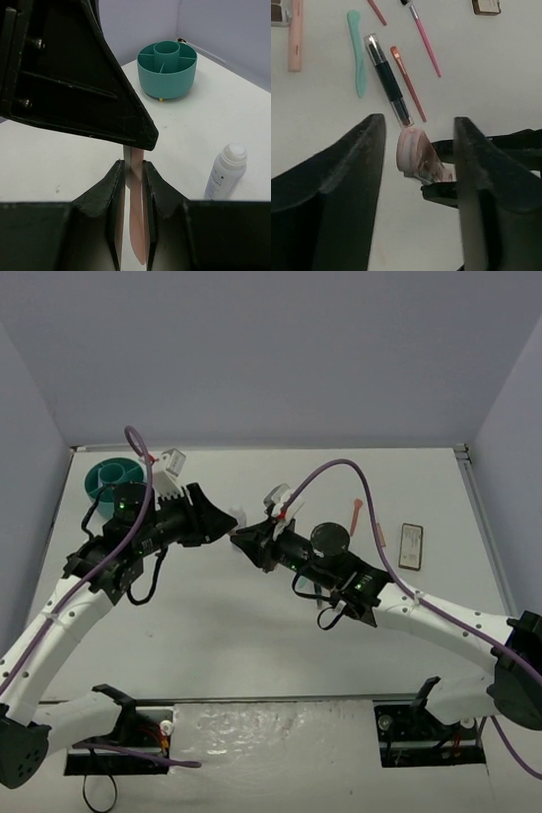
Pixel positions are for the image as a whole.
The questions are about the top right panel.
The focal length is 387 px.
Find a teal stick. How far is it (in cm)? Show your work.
Pixel: (357, 51)
Edge pixels: (352, 10), (363, 96)
Size in pixels = √((363 - 352)² + (96 - 10)²) = 87 px
True size ≈ 10.4 cm
Depth = focal length · true size / size in pixels = 387 · 10.4 / 87 = 46.3 cm
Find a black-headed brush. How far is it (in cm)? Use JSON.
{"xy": [423, 39], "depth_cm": 52.6}
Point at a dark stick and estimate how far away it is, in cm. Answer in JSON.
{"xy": [385, 78], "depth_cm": 46.6}
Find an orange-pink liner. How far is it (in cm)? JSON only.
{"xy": [409, 82], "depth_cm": 49.3}
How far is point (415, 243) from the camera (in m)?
0.455
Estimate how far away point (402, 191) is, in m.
0.458
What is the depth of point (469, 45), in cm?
58.0
